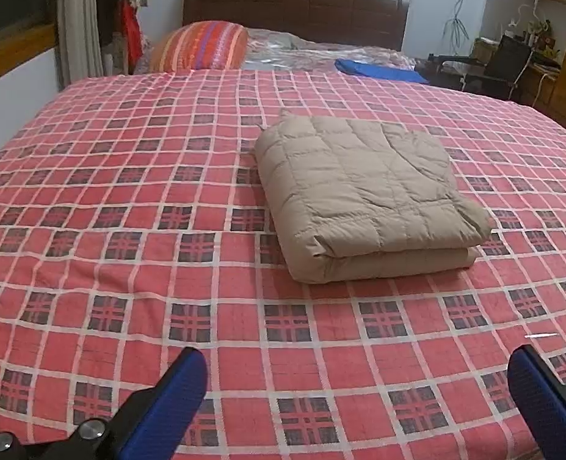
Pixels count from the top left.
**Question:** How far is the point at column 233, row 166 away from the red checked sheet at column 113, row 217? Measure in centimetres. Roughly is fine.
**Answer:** Straight line: 20 cm.

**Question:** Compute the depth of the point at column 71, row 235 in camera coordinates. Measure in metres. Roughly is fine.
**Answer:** Its depth is about 0.44 m.

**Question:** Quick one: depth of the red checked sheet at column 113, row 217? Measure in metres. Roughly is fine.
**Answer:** The camera is 0.47 m from the red checked sheet at column 113, row 217.

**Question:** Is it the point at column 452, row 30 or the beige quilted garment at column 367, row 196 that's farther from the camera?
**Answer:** the point at column 452, row 30

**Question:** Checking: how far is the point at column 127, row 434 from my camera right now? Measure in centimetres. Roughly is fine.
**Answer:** Estimated at 8 cm.

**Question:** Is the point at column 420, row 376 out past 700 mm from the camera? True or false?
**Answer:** False.

